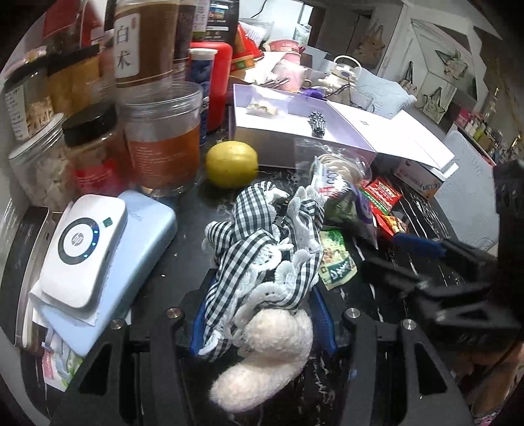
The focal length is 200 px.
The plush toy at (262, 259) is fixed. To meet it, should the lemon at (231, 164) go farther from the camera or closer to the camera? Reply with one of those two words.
Closer
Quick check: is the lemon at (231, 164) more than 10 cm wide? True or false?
False
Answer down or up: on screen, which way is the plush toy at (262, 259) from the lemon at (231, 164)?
Down
